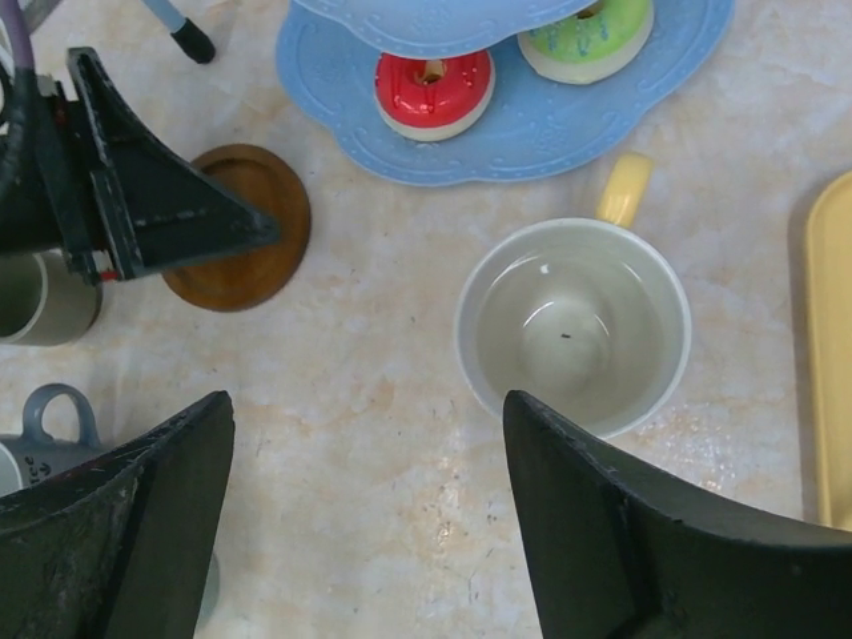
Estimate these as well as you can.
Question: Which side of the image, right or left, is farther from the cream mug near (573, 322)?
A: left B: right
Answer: A

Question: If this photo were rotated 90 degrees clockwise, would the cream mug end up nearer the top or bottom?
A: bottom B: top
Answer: A

